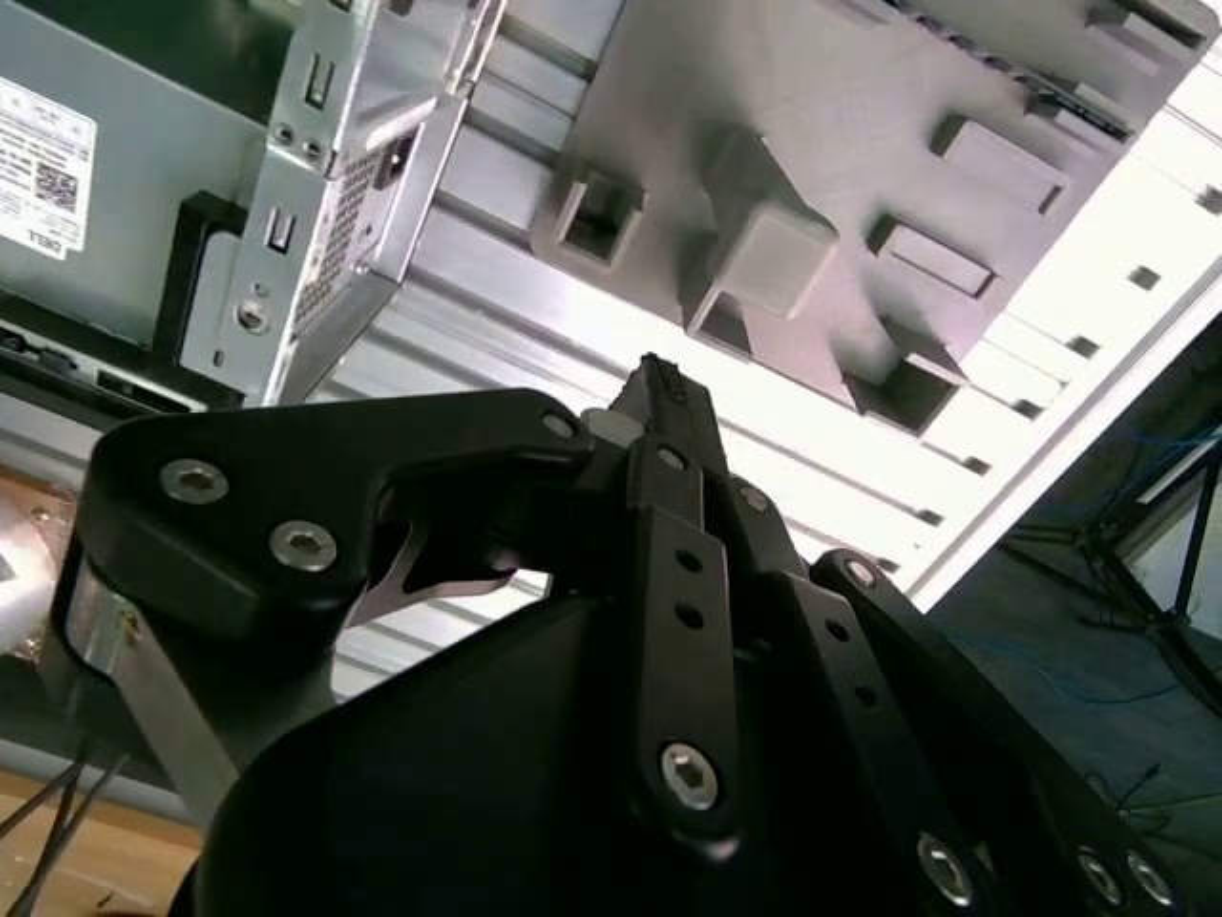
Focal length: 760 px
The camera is 34.7 cm above the table.
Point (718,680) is 29.4 cm above the table.
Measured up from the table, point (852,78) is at 0.0 cm.
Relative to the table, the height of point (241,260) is 16.4 cm.
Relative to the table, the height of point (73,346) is 16.0 cm.
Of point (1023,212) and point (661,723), point (661,723) is higher.
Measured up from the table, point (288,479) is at 28.1 cm.
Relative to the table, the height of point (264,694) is 30.0 cm.
